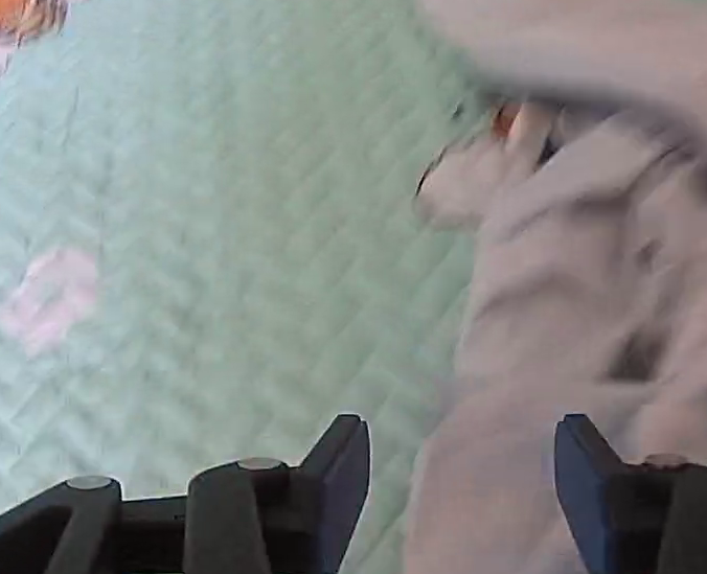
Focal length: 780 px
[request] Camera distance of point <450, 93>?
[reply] Somewhere near 38.6 cm.
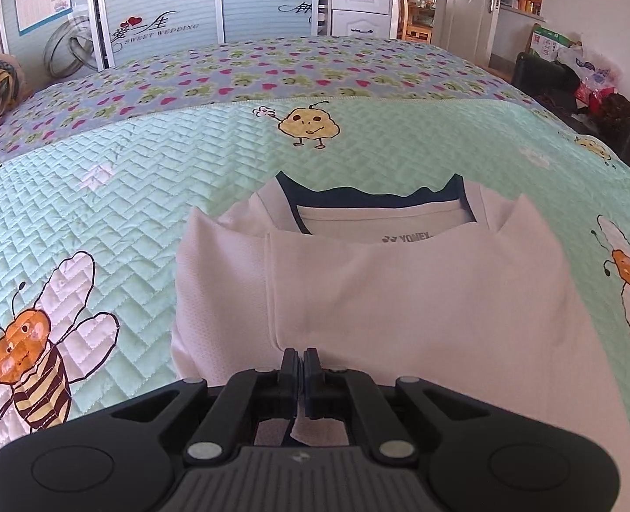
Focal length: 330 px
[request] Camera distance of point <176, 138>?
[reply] Somewhere near 36.6 cm.
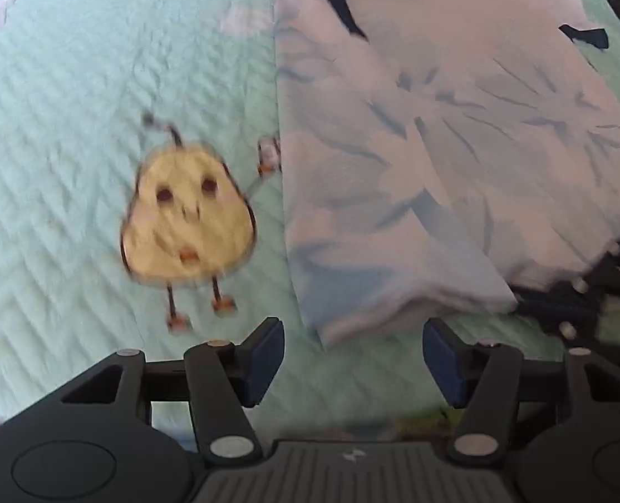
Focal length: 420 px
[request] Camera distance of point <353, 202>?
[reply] Somewhere near 23.3 cm.
